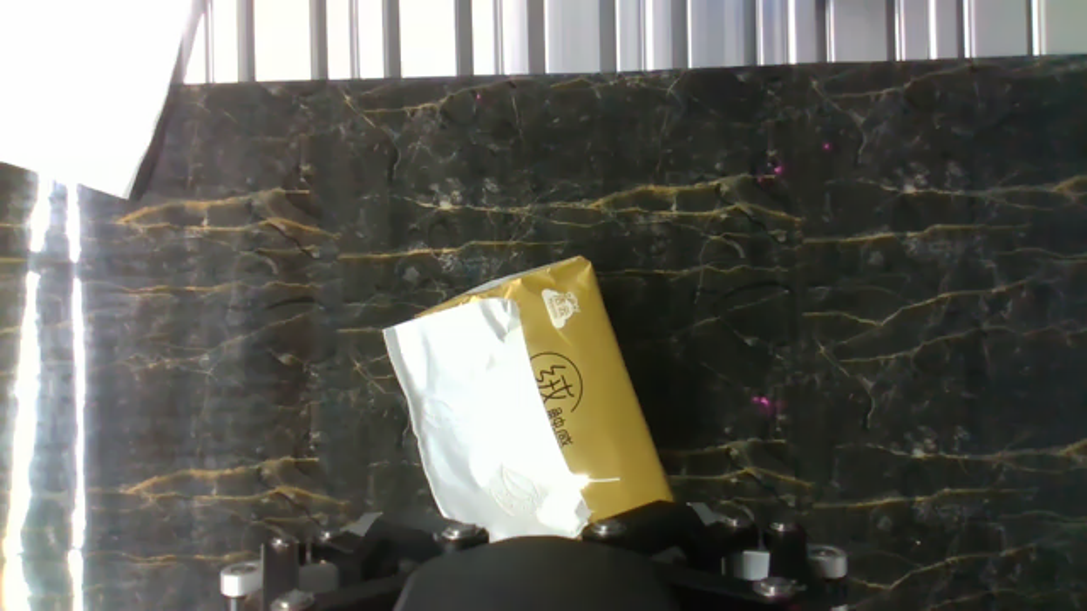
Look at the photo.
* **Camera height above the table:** 42.0 cm.
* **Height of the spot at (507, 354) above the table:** 5.9 cm.
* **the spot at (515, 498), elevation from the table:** 5.8 cm.
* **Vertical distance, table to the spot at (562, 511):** 5.9 cm.
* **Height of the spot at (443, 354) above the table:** 5.8 cm.
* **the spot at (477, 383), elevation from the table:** 5.7 cm.
